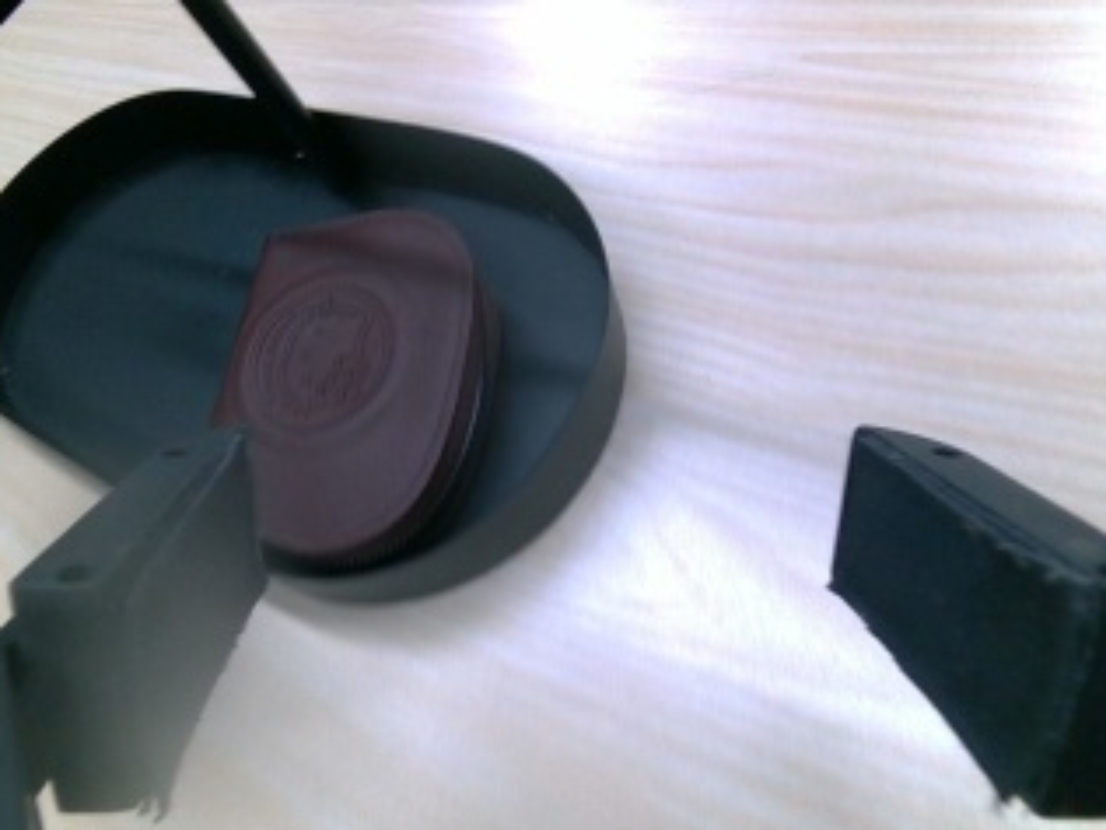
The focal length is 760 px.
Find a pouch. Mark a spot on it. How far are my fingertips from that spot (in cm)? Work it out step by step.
Where the fingertips would meet: pixel (538, 464), depth ≈ 11.2 cm
Pouch: pixel (348, 376), depth ≈ 22.3 cm
Ahead = object depth − fingertip depth = 22.3 − 11.2 = 11.1 cm
Right of the fingertips ≈ -4.7 cm
Down from the fingertips ≈ -1.9 cm
Distance = √(ahead² + right² + down²) = √(11.1² + (-4.7)² + (-1.9)²) = 12.2 cm
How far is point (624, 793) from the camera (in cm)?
17.8
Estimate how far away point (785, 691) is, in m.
0.177
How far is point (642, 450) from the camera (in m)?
0.215
